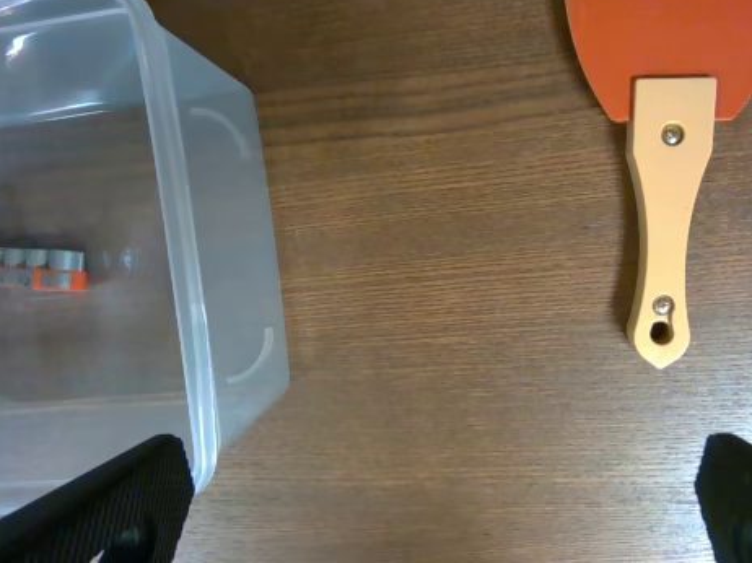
What is the projected distance from the fingertips to the container at [91, 157] along the approach direction (centimeters)? Answer in JSON. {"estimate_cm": 21.6}
Does the container at [91, 157] appear on the left or right relative to the tool tip? Answer in JSON. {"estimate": "left"}
in gripper frame, up/down to the container at [91, 157] (centimeters)? Answer in JSON. Use signs: + is up. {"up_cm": 0.7}
